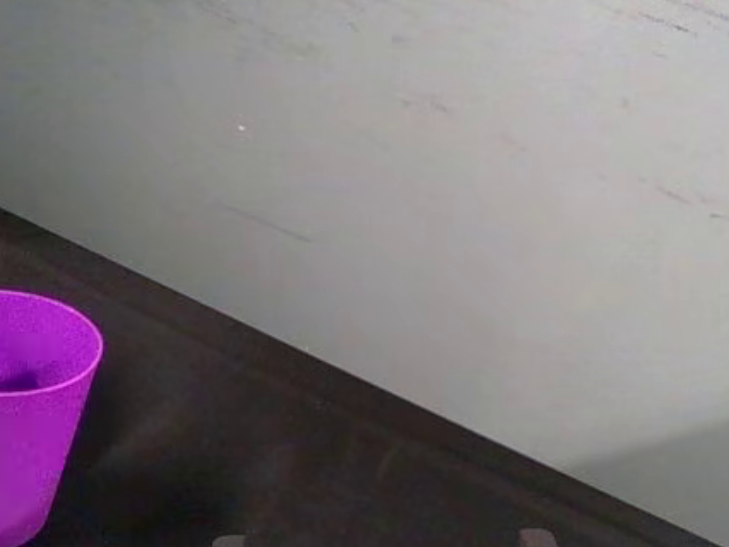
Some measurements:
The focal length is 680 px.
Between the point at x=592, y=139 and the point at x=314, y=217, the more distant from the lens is the point at x=314, y=217.
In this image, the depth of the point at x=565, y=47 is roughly 63.3 centimetres.
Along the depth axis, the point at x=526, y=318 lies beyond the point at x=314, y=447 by 37.5 centimetres.
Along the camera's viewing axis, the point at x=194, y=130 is 76.5 centimetres out.
